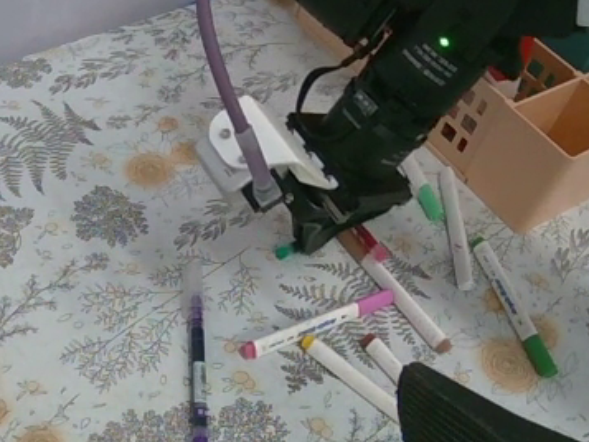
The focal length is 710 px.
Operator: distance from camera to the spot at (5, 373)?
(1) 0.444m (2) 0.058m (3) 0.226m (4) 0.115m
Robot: 1
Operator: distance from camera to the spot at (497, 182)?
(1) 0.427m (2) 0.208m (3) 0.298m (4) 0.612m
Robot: 4
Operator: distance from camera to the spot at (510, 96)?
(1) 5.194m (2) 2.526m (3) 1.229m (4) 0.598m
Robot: 4
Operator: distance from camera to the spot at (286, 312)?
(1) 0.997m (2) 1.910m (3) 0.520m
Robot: 3
